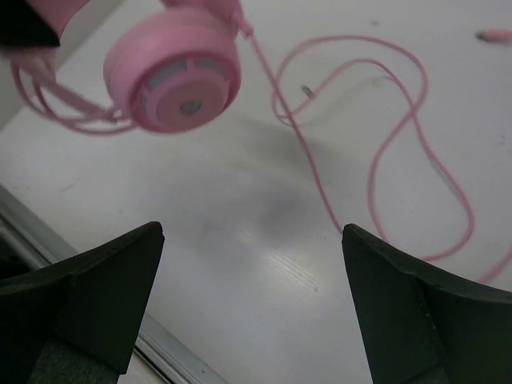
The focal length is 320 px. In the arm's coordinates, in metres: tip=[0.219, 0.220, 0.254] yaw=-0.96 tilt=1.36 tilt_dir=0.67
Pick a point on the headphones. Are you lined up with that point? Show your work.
Headphones: pixel (171, 71)
Going straight down, the gripper lands at: (316, 301)
Gap right in the picture ≈ -0.060 m
Gap up in the picture ≈ 0.121 m
Picture right, in the arm's axes = (cos(yaw), sin(yaw)) = (cos(-0.96), sin(-0.96)) = (0.574, -0.819)
Picture up, in the arm's axes = (-sin(yaw), cos(yaw)) = (0.819, 0.574)
Move = gap right × picture right + gap up × picture up = -0.060 × (0.574, -0.819) + 0.121 × (0.819, 0.574) = (0.065, 0.119) m
Goal = tip + move = (0.219, 0.220) + (0.065, 0.119) = (0.284, 0.339) m
Distance to move = √(0.065² + 0.119²) = 0.136 m
Lined up (within 0.02 m)? 0.136 ≥ 0.02, so no
